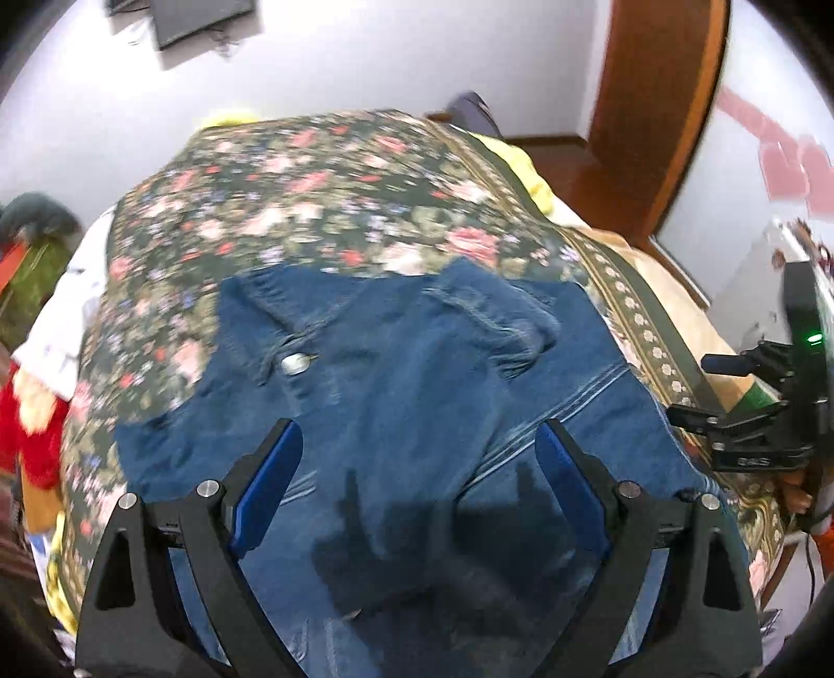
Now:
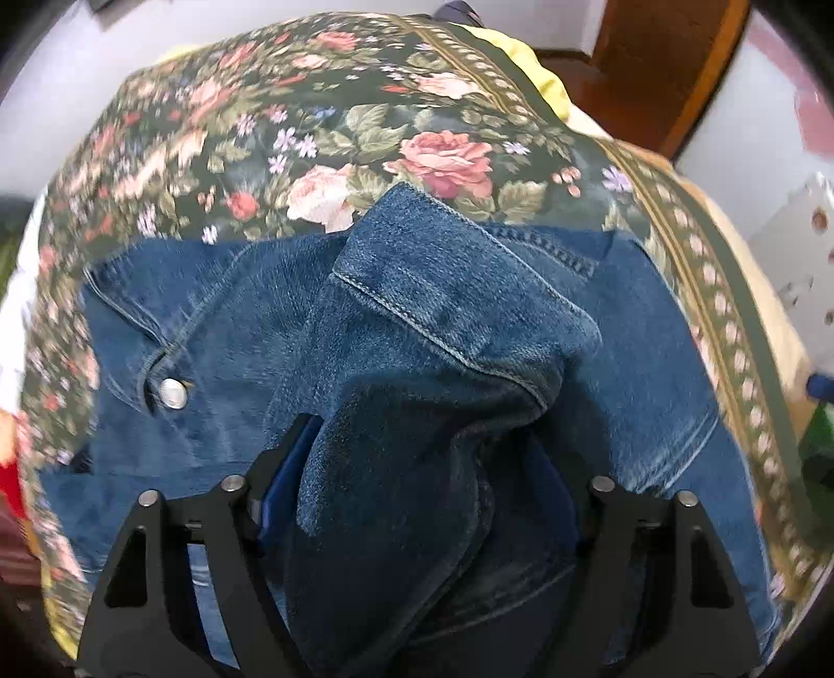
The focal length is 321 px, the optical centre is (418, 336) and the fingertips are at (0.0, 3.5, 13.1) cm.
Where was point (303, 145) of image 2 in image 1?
[389, 228]
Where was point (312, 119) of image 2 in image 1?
[394, 212]
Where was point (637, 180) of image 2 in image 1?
[582, 253]
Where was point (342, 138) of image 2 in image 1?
[413, 227]
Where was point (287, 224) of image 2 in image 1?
[384, 272]
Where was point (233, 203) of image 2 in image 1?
[346, 255]
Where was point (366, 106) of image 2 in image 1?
[425, 208]
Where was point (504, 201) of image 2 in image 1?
[503, 268]
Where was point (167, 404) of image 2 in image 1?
[286, 371]
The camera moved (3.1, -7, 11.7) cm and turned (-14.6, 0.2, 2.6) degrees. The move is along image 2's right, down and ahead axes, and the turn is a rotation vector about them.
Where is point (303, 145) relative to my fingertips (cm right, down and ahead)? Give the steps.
In image 1: (389, 228)
Lens distortion: too large to triangulate
Depth ≈ 15.7 cm
Right of the camera ≈ -6.8 cm
Down from the camera ≈ -11.4 cm
From the fingertips = (right, down, depth) - fingertips = (-6.8, -11.4, 15.7) - (0.0, 3.5, 13.1) = (-6.8, -14.9, 2.6) cm
Between the fingers? no
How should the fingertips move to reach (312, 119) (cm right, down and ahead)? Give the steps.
In image 1: (394, 212)
Lens distortion: too large to triangulate
Depth ≈ 15.9 cm
Right of the camera ≈ -6.6 cm
Down from the camera ≈ -13.6 cm
From the fingertips = (right, down, depth) - fingertips = (-6.6, -13.6, 15.9) - (0.0, 3.5, 13.1) = (-6.6, -17.1, 2.8) cm
Between the fingers? no
